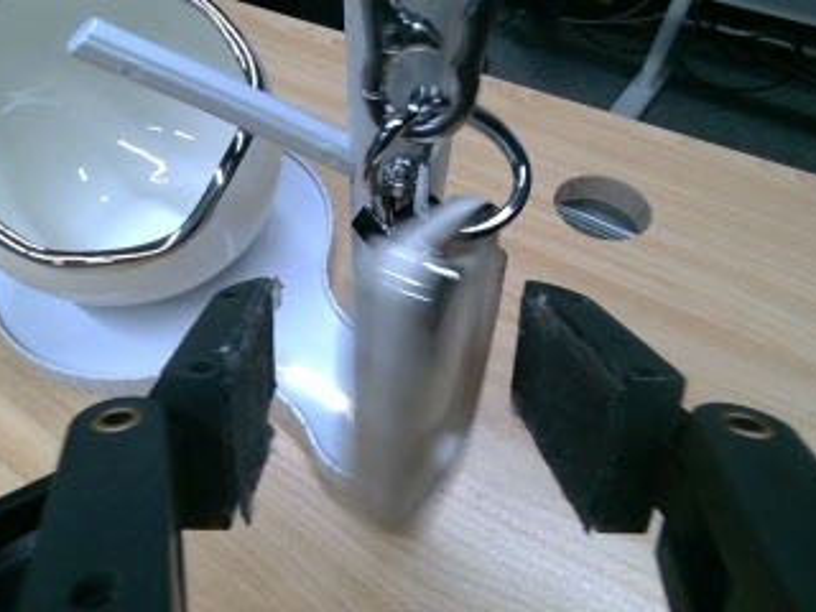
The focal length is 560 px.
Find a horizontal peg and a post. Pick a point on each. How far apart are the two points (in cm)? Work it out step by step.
Horizontal peg: at (195, 82), depth ≈ 9.4 cm
Post: at (360, 49), depth ≈ 8.6 cm
Gap across the image ≈ 2.8 cm
Depth gap = 9.4 - 8.6 = 0.8 cm
Total distance = √(gap across the image² + depth gap²) = √(2.8² + 0.8²) = 2.9 cm
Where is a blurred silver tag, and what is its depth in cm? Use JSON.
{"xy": [411, 371], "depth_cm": 12.0}
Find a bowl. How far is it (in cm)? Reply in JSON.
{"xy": [90, 141], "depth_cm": 25.6}
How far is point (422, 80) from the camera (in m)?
0.083
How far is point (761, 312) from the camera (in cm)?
24.9
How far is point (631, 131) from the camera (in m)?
0.330
